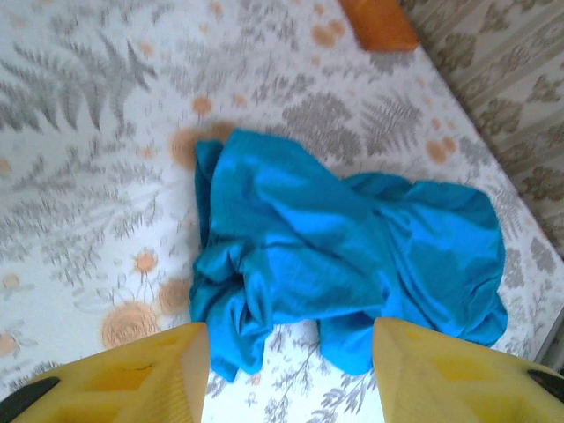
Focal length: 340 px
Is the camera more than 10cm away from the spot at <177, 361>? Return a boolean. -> false
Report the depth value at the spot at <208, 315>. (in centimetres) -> The distance between the lens and the spot at <208, 315> is 25.7cm.
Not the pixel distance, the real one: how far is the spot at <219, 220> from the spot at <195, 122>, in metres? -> As the crow flies, the spot at <219, 220> to the spot at <195, 122> is 0.127m.
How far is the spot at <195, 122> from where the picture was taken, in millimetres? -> The range from the camera to the spot at <195, 122> is 351mm.
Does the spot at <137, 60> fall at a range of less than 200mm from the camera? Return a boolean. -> false
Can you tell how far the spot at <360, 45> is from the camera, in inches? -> In camera coordinates, the spot at <360, 45> has a depth of 20.6in.
